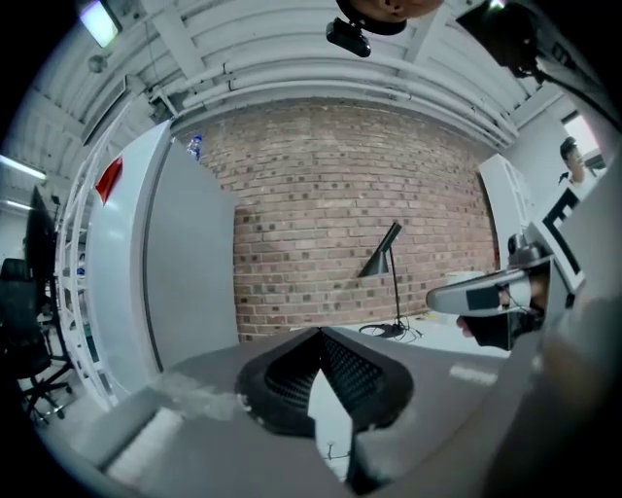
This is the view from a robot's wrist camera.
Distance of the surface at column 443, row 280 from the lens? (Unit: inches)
30 in
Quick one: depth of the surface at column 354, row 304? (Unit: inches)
30 in
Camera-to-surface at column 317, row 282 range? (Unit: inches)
30 in
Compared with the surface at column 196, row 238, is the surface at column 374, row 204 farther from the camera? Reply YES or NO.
YES
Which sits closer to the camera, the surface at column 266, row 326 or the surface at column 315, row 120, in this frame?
the surface at column 266, row 326
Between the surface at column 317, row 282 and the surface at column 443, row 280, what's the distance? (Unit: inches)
33 in
